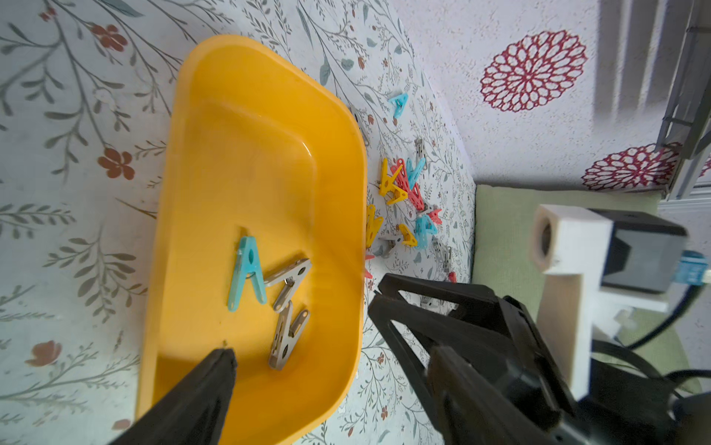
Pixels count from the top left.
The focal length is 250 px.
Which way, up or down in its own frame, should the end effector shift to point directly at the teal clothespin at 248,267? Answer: Move the gripper down.
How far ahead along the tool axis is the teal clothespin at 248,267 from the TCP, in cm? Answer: About 10.2 cm along the axis.
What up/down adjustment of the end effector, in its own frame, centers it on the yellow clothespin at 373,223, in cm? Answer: It's 7.9 cm down.
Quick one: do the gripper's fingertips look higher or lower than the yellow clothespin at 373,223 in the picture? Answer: The gripper's fingertips are lower in the picture.
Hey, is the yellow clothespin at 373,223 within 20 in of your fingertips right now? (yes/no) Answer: yes
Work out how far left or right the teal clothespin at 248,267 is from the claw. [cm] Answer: 7.2 cm left, more or less.
